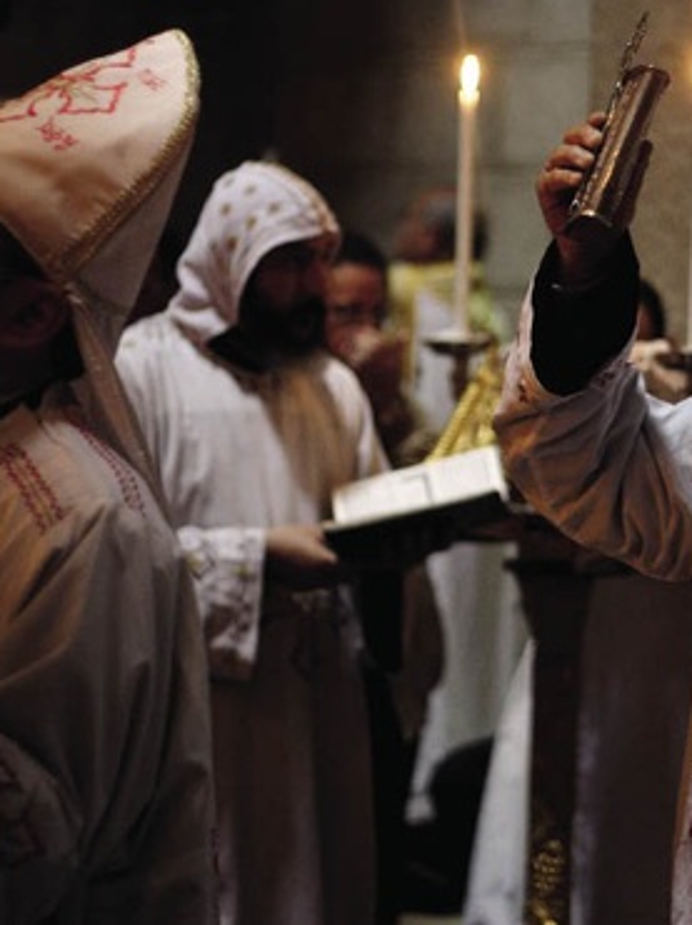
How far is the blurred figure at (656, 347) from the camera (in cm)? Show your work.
Edges: (641, 282), (679, 400)
Actual size ≈ 28.9 cm
Apparent size = √((679 - 641)² + (400 - 282)²) = 124 px
Focal length ≈ 2080 px
Distance = focal length · actual size / apparent size = 2080 · 28.9 / 124 = 484.8 cm
